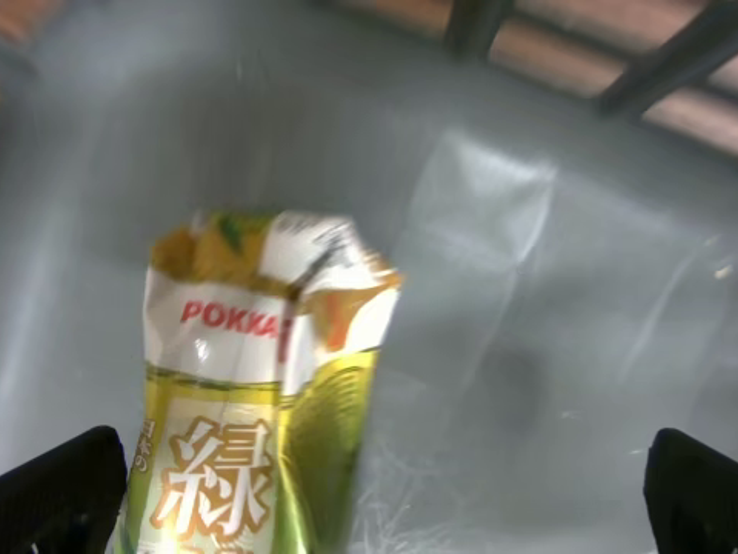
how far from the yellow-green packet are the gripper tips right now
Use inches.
About 1.4 inches from the yellow-green packet.
